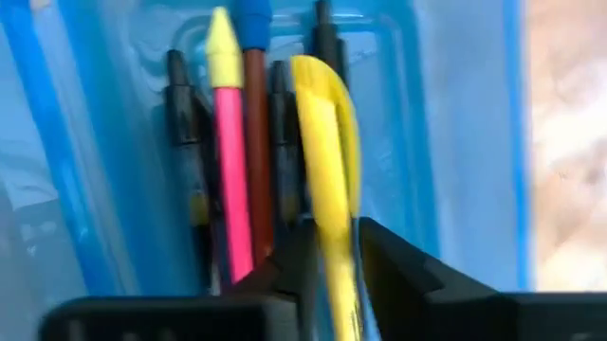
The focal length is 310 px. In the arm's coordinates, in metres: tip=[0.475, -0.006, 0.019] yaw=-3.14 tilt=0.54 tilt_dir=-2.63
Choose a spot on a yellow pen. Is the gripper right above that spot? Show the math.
Yellow pen: pixel (328, 170)
Going straight down, the gripper lands at: (334, 227)
Error right in the picture ≈ -0.009 m
Error up in the picture ≈ 0.021 m
Picture right, in the arm's axes = (cos(yaw), sin(yaw)) = (cos(-3.14), sin(-3.14)) = (-1.000, -0.002)
Picture up, in the arm's axes = (-sin(yaw), cos(yaw)) = (0.002, -1.000)
Move = error right · picture right + error up · picture up = -0.009 · (-1.000, -0.002) + 0.021 · (0.002, -1.000) = (0.009, -0.021) m
Goal = tip + move = (0.475, -0.006) + (0.009, -0.021) = (0.484, -0.027) m
Distance to move = √(0.009² + (-0.021)²) = 0.023 m
Lined up (within 0.02 m)? 0.023 ≥ 0.02, so no
